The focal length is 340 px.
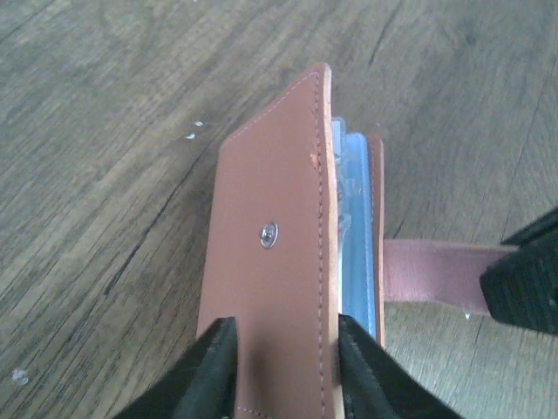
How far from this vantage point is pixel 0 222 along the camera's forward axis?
0.14 meters

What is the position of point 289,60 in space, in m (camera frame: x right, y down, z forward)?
(0.004, -0.088, 0.198)

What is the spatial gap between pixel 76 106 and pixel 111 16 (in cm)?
5.8

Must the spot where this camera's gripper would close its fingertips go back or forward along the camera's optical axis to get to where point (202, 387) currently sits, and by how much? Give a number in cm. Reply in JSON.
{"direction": "back", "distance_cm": 3.7}

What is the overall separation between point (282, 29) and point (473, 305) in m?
0.18

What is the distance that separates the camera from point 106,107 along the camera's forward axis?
0.17 metres

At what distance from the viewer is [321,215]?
89 mm

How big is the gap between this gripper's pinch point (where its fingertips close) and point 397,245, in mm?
50

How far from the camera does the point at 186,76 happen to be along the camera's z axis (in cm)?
18.0

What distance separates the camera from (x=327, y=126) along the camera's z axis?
97 mm

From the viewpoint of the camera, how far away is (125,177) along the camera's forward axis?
0.513 feet

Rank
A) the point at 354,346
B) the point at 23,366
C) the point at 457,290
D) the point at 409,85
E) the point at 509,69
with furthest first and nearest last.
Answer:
the point at 509,69 → the point at 409,85 → the point at 23,366 → the point at 457,290 → the point at 354,346

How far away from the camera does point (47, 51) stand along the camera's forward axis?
0.548 feet

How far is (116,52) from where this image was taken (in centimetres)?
17.5

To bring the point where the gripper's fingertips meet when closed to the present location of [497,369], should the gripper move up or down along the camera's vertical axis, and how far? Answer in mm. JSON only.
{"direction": "down", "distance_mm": 43}

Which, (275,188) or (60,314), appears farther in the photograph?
(60,314)

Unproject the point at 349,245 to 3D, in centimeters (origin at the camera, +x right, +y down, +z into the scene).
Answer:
(2.3, 1.2, 11.9)

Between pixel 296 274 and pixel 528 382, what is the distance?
159mm

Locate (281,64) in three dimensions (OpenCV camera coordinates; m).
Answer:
(-0.001, -0.085, 0.196)

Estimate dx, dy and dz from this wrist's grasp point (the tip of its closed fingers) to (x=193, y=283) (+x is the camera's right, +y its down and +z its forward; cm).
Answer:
(-3.9, -0.4, 5.4)

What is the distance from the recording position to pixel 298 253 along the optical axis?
0.304 feet

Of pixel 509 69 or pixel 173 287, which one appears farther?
pixel 509 69

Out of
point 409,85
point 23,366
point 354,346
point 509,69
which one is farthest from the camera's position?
point 509,69

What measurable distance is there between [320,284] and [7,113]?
164mm

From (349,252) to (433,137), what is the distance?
12.5 centimetres

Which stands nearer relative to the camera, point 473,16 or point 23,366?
point 23,366

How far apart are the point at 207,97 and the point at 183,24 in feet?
0.16
